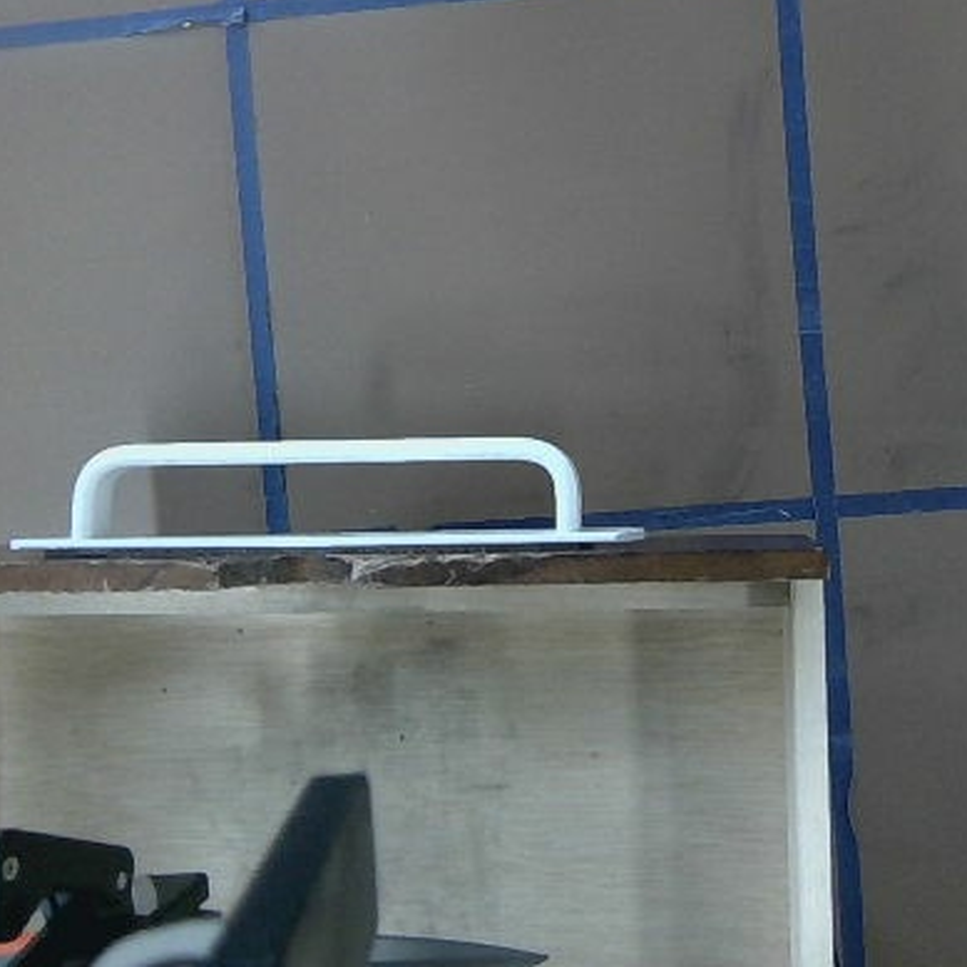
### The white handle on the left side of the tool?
yes

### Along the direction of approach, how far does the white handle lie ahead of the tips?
approximately 8.6 inches

